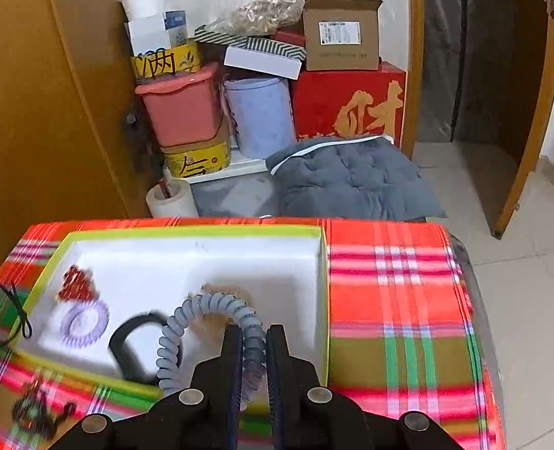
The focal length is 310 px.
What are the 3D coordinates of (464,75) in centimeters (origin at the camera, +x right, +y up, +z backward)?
(98.4, 80.0, -129.0)

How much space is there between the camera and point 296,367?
0.299 feet

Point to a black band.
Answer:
(130, 338)

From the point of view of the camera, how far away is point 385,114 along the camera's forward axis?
3.324 feet

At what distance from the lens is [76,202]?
0.697 meters

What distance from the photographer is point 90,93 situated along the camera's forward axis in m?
0.564

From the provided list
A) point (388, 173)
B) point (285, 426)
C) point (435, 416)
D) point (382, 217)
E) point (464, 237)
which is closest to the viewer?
point (285, 426)

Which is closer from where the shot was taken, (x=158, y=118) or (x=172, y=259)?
(x=172, y=259)

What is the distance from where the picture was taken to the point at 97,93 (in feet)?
1.949

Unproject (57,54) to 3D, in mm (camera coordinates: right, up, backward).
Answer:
(-431, 367, -455)

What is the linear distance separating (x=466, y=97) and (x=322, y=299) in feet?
5.533

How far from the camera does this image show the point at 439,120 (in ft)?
4.849

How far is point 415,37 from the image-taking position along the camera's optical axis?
951 millimetres

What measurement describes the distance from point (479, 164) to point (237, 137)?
4.085ft

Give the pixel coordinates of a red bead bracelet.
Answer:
(77, 284)

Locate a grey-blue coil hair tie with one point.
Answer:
[197, 317]

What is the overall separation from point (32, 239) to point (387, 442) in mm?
489

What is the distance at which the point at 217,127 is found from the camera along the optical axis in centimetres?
91.2

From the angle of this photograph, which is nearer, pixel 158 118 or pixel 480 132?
pixel 158 118

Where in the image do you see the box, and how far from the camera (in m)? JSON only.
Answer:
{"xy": [138, 271], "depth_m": 0.289}

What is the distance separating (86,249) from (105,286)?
0.065m

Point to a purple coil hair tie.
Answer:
[83,318]
